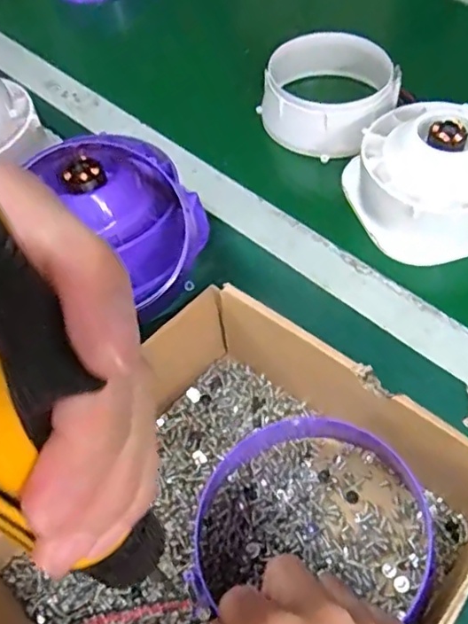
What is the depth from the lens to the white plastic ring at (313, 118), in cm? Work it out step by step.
Opposite edges: (262, 97), (398, 97)
Actual size across the view ≈ 12.4 cm
Size in the image = 398 − 262 = 136 px
Focal length ≈ 580 px
Distance = focal length × actual size ÷ size in the image = 580 × 12.4 ÷ 136 = 52.9 cm
